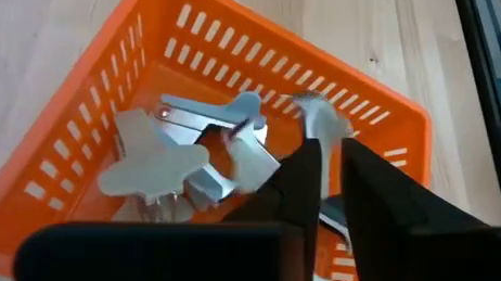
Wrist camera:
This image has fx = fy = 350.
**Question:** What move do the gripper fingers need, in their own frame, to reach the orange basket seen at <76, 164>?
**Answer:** 9.1cm left, 1.3cm down, 1.5cm forward

